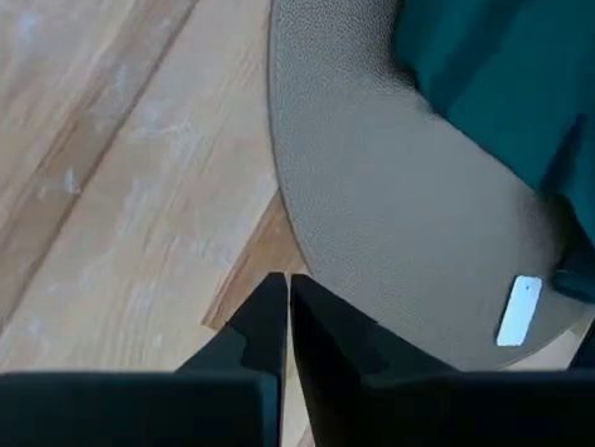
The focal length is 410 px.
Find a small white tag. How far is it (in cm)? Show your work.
Location: (517, 309)
Endpoints: (507, 346), (530, 277)
Apparent size = √((530 - 507)² + (346 - 277)²) = 73 px
Actual size ≈ 5.3 cm
Depth = focal length · actual size / apparent size = 410 · 5.3 / 73 = 29.8 cm
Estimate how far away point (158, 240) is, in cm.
16.8
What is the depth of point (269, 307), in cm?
8.1
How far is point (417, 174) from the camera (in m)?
0.220
